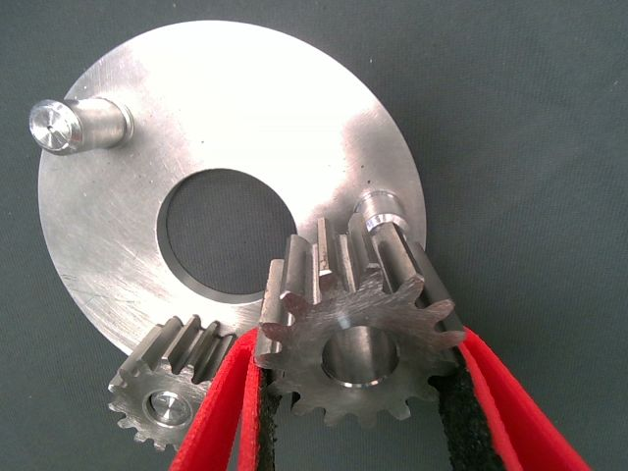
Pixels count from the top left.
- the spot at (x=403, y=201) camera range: 12.3cm
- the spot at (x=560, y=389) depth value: 15.2cm
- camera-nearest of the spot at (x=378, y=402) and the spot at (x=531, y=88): the spot at (x=378, y=402)
